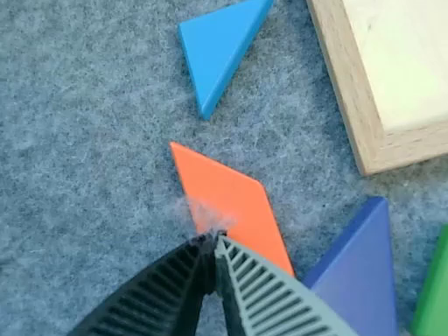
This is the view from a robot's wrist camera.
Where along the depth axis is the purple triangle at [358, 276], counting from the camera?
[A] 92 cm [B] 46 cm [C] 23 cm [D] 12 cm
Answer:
D
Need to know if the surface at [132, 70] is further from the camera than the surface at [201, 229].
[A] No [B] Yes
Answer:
B
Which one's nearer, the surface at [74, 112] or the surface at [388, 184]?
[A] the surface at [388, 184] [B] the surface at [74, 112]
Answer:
A
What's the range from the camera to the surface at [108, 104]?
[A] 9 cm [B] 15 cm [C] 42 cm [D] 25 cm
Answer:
B
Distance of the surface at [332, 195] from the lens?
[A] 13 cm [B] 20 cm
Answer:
A
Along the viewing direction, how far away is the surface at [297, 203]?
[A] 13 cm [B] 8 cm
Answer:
A
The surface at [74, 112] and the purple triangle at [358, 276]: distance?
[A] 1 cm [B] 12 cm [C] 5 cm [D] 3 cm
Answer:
B
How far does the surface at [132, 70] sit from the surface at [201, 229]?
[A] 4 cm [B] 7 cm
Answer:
B
